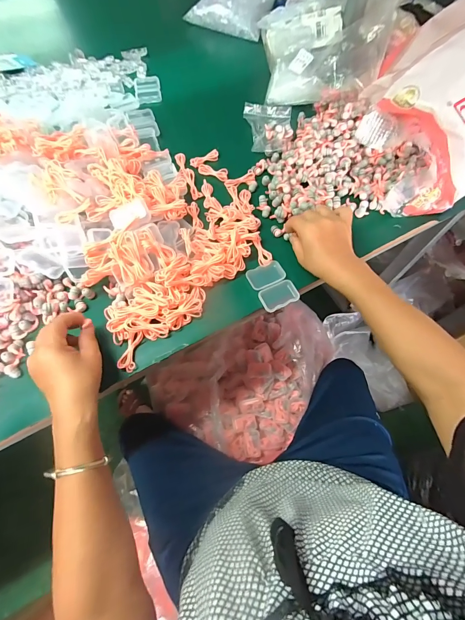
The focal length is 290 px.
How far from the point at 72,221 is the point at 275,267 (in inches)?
12.09

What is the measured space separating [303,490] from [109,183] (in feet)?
1.730

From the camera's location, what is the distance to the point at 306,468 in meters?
0.430

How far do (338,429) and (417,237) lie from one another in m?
0.507

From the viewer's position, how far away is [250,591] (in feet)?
0.793

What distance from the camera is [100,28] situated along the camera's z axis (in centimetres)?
78.5

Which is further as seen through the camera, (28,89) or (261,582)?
(28,89)

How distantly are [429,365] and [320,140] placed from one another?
43.3 cm

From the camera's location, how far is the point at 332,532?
0.917 ft

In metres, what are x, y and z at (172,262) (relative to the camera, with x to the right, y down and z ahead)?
(-0.087, -0.069, 0.421)

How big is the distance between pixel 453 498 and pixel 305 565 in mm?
156

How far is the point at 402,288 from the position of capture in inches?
32.92

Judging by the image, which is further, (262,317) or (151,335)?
(262,317)

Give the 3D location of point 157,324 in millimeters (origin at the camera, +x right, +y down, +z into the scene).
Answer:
(-103, 20, 401)

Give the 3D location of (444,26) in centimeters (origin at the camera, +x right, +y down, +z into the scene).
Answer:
(33.2, -44.5, 45.6)

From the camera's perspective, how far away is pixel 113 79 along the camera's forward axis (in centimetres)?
64.4

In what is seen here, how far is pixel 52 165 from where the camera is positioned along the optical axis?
1.375ft

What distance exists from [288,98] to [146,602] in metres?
0.821

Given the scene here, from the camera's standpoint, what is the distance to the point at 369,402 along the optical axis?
24.52 inches

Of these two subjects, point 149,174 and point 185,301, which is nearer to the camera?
point 185,301

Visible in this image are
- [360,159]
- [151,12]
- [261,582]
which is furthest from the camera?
[151,12]

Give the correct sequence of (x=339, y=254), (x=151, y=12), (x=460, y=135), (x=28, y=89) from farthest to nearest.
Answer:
(x=151, y=12), (x=28, y=89), (x=460, y=135), (x=339, y=254)

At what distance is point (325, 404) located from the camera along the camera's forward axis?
615 millimetres
